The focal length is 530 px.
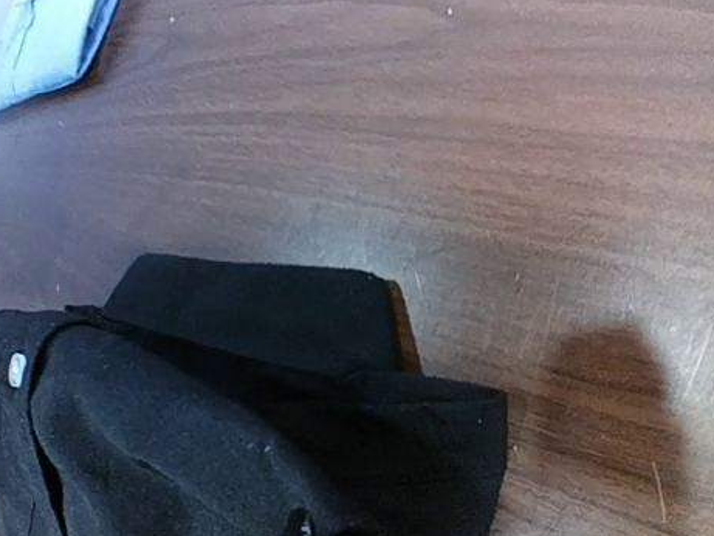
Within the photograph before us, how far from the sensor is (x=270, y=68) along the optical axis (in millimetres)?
249

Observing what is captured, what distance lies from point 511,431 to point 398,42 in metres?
0.160

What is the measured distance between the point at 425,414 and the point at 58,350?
122mm

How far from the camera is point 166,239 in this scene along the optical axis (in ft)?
0.861

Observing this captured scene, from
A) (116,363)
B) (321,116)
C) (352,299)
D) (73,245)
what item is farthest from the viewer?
(73,245)

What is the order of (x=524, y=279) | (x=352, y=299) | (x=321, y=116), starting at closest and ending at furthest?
(x=524, y=279) < (x=352, y=299) < (x=321, y=116)

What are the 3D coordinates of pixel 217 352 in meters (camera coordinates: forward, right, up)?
(0.211, -0.057, -0.035)

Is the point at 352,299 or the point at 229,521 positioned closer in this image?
the point at 229,521

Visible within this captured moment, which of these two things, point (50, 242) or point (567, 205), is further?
point (50, 242)

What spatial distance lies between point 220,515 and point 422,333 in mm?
92

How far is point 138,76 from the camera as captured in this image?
12.58 inches

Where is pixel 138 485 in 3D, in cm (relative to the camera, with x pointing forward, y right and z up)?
(13.7, -6.3, -6.5)

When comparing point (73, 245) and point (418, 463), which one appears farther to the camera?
point (73, 245)

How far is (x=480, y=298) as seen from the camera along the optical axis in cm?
17.1

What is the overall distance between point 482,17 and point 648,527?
0.625 ft

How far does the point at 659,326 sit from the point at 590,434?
1.49 inches

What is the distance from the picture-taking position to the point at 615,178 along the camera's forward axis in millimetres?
154

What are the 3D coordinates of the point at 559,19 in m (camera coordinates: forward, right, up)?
(0.174, 0.078, 0.092)

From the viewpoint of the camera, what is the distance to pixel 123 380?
0.450ft

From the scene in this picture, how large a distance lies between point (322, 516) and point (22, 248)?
0.389m

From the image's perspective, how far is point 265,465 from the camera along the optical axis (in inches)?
4.21

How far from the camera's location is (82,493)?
0.149 metres

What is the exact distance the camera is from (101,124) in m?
0.333
